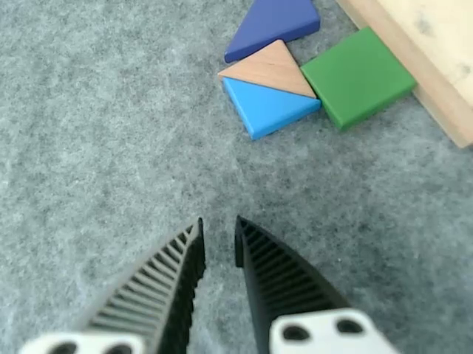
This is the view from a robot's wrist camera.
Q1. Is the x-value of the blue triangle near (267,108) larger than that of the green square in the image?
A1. No

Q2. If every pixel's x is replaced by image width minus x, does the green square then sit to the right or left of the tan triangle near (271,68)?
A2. Left

